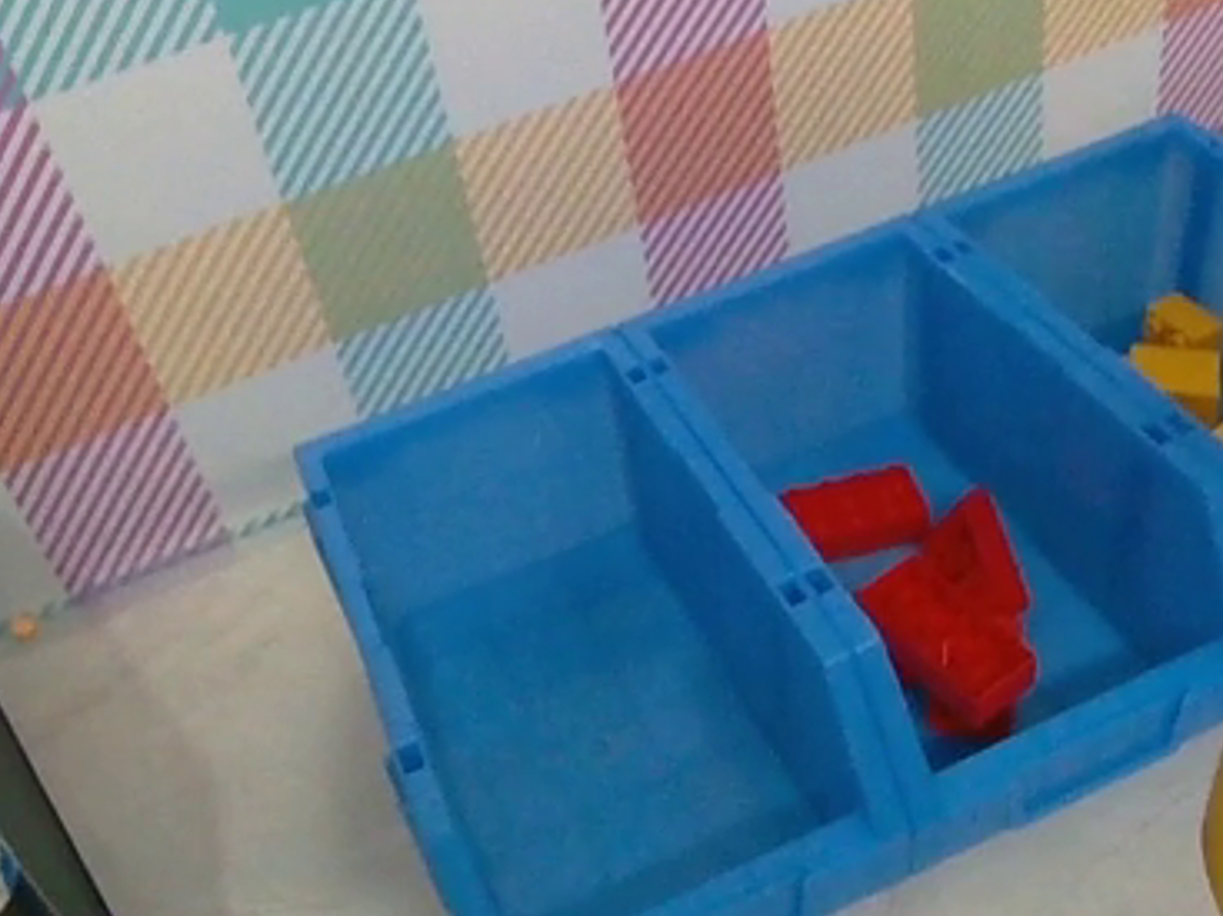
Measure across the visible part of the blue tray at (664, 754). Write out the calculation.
True span ~ 25.0 cm
Edges: (836, 243), (1072, 798)
Span in the image = sqrt((1072 - 836)**2 + (798 - 243)**2) = 603 px
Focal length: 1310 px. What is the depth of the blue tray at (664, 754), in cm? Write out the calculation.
Distance from the camera = focal length * true span / span in the image = 1310 * 25.0 / 603 = 54.3 cm
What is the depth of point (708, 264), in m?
0.739
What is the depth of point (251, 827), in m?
0.547
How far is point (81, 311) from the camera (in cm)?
61.1
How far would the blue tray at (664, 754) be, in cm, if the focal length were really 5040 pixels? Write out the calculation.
Distance from the camera = focal length * true span / span in the image = 5040 * 25.0 / 603 = 209.0 cm
